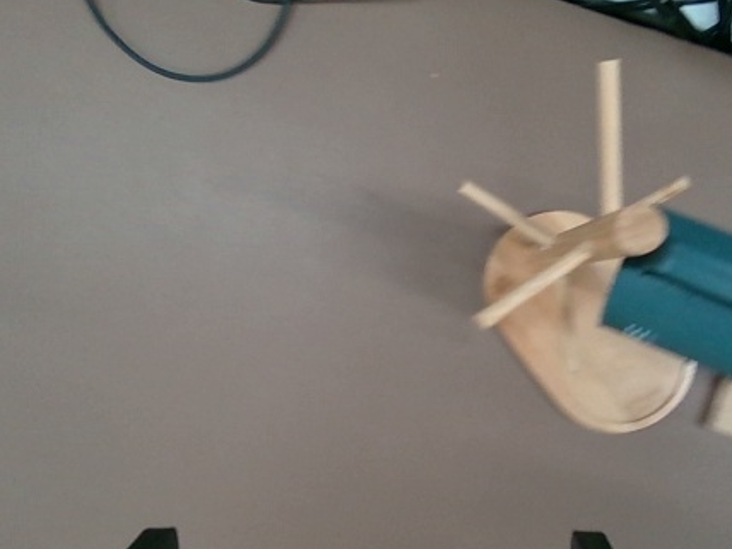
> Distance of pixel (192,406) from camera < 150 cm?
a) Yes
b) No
a
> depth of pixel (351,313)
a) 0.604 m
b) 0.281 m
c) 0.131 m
a
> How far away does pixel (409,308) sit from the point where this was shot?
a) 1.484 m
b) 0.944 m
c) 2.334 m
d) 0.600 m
d
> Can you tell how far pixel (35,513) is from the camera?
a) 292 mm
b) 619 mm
b
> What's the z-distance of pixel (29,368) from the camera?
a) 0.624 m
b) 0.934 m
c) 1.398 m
a
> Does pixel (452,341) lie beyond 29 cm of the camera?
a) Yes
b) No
a
